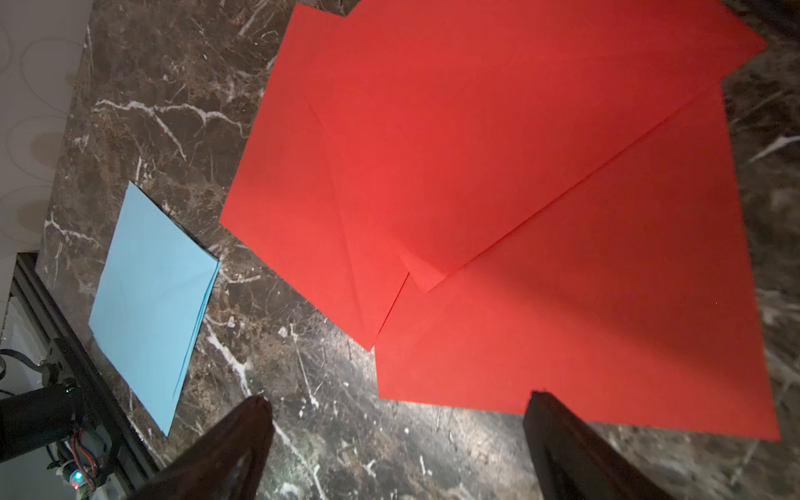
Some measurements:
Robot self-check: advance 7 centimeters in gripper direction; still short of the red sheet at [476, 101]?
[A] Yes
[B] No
A

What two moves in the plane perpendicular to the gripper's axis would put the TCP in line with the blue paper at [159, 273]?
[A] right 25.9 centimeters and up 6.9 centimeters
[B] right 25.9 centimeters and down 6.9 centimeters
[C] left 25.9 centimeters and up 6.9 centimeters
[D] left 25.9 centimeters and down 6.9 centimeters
D

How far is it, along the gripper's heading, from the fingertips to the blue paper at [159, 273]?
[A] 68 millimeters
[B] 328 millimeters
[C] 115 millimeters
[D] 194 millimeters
D

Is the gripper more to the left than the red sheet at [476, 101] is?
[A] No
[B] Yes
B

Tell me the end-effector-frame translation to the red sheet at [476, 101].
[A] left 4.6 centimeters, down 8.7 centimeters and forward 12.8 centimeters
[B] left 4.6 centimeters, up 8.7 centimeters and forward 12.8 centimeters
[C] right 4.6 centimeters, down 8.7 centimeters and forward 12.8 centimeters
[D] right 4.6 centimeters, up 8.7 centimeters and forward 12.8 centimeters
D

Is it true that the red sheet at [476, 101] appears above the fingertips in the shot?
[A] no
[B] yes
B

